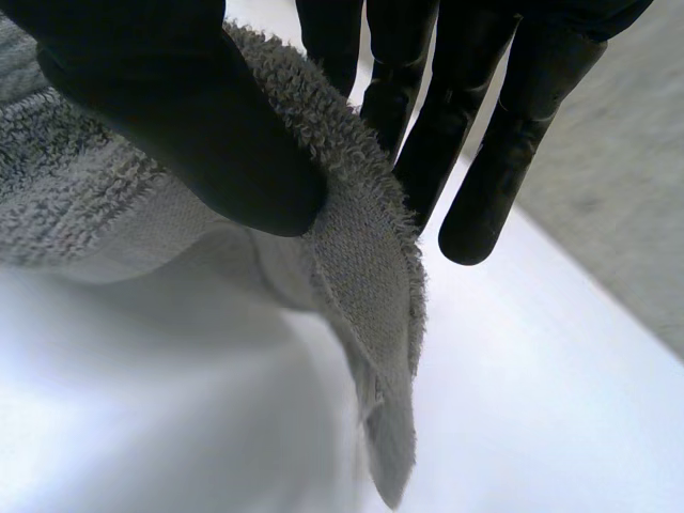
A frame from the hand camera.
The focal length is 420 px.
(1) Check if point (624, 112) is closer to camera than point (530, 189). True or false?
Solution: True
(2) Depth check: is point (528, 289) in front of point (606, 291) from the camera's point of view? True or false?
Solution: True
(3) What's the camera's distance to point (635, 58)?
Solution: 0.516 m
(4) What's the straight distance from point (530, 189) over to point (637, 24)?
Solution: 0.234 m
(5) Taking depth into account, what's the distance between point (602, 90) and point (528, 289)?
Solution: 0.283 m
